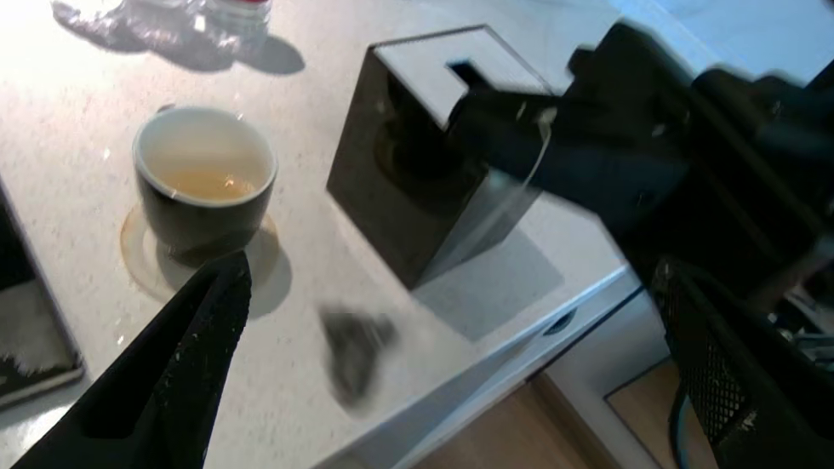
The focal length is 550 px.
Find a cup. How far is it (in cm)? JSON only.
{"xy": [204, 155], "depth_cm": 41.2}
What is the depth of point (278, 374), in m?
0.412
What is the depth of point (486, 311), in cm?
50.6
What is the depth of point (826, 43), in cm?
77.3
